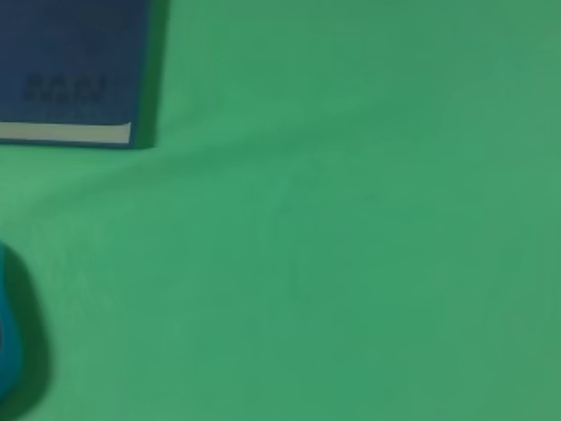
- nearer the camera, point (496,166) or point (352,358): point (352,358)
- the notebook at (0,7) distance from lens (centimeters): 52.2
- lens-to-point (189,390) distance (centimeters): 40.1
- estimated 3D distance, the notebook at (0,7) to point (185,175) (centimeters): 14.9
